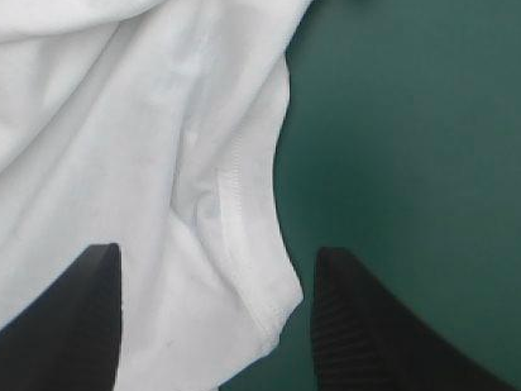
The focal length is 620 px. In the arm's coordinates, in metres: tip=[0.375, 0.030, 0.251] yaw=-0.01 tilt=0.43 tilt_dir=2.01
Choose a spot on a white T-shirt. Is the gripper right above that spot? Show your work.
White T-shirt: pixel (103, 101)
Spot straight below the gripper: (282, 206)
Gap right in the image ~ -0.083 m
Gap up in the image ~ 0.047 m
Image right, in the arm's axes = (cos(yaw), sin(yaw)) = (cos(-0.01), sin(-0.01)) = (1.000, -0.010)
Image up, in the arm's axes = (-sin(yaw), cos(yaw)) = (0.010, 1.000)
Move = gap right * image right + gap up * image up = -0.083 * (1.000, -0.010) + 0.047 * (0.010, 1.000) = (-0.083, 0.048) m
Target = tip + move = (0.375, 0.030) + (-0.083, 0.048) = (0.292, 0.078) m
Length of the move = sqrt((-0.083)**2 + 0.048**2) = 0.096 m
Lined up (within 0.02 m)? 0.096 >= 0.02, so no
